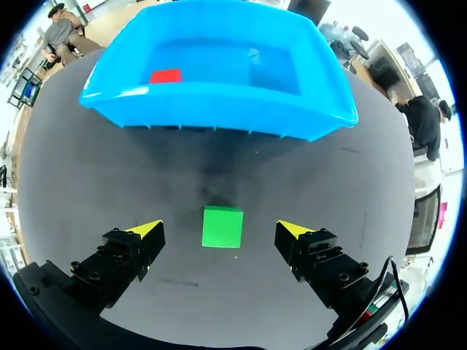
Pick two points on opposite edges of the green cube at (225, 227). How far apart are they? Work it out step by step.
True size ≈ 2.9 cm
Endpoints: (203, 226), (241, 228)
Apparent size = √((241 - 203)² + (228 - 226)²) = 38 px
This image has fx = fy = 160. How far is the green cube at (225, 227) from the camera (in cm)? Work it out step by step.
Depth = focal length × true size / apparent size = 160 × 2.9 / 38 = 12.2 cm
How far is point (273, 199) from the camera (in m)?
0.144
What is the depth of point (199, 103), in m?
0.097
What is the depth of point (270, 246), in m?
0.137
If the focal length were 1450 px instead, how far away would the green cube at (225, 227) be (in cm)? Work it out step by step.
Depth = focal length × true size / apparent size = 1450 × 2.9 / 38 = 110.7 cm
